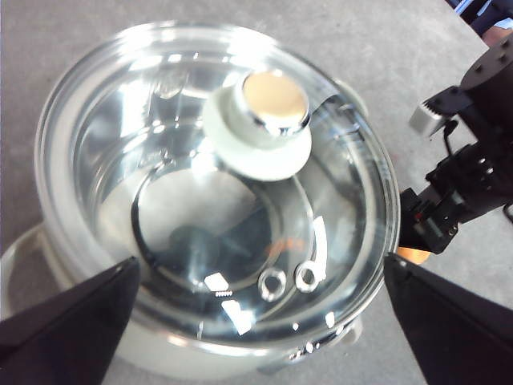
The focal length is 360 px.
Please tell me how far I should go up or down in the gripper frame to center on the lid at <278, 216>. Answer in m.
The gripper should go 0.074m down.
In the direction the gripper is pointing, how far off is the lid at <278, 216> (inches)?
That'd be 8.2in.
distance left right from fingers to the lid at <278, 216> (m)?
Close to 0.016m right.
